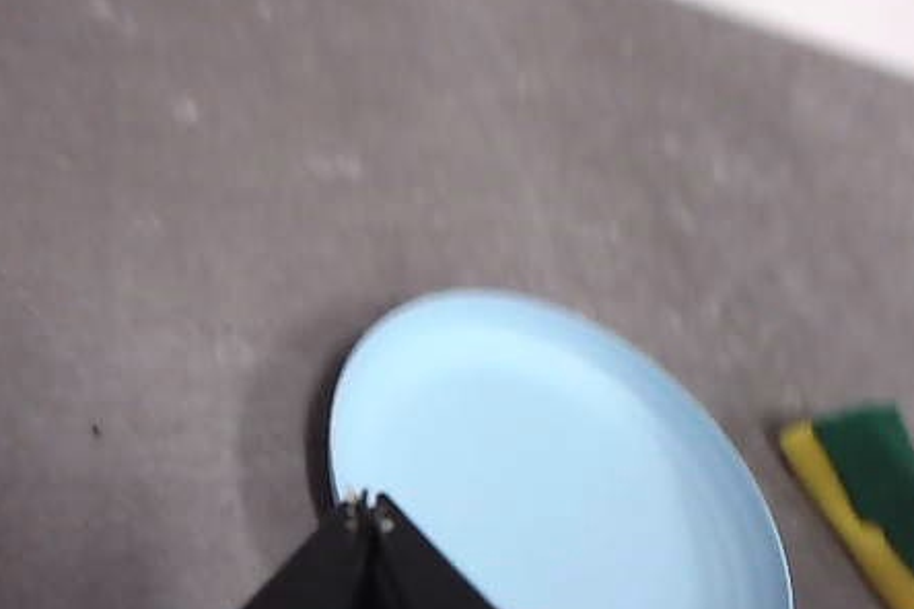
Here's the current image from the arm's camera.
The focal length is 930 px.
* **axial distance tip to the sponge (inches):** 10.5
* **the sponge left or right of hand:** right
